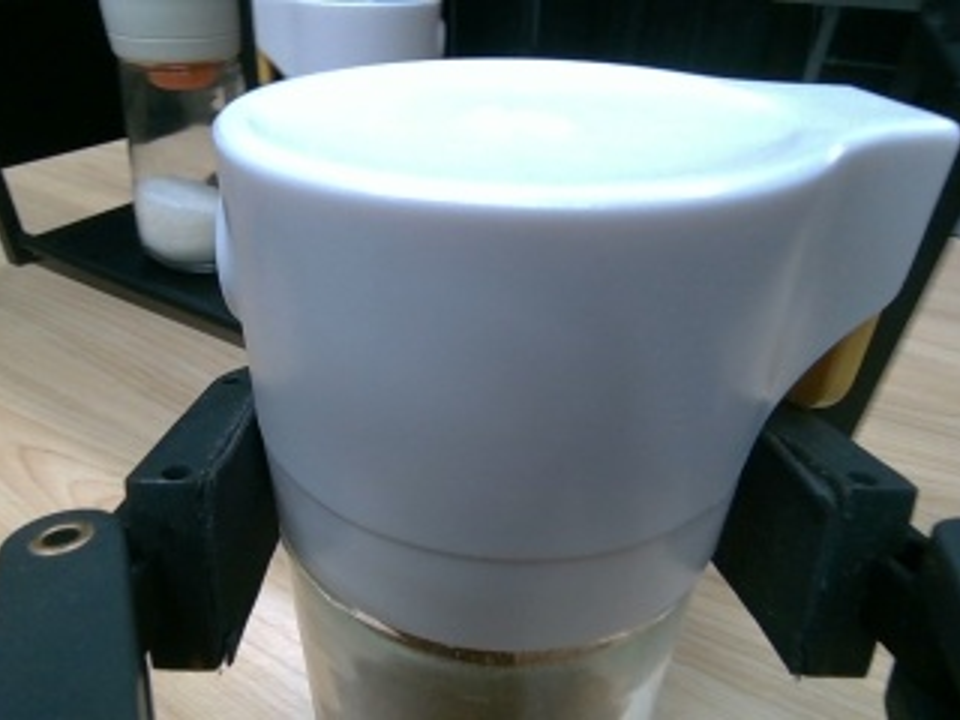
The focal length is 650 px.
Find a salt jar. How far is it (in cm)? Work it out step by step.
Location: (178, 94)
Endpoints: (180, 64), (191, 271)
Span in pixels = sqrt((191 - 180)^2 + (271 - 64)^2) = 207 px
Actual span ≈ 9.4 cm
Distance = focal length * actual span / span in pixels = 650 * 9.4 / 207 = 29.5 cm
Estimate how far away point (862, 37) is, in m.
1.478
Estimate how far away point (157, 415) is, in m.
0.250
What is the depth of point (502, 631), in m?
0.061
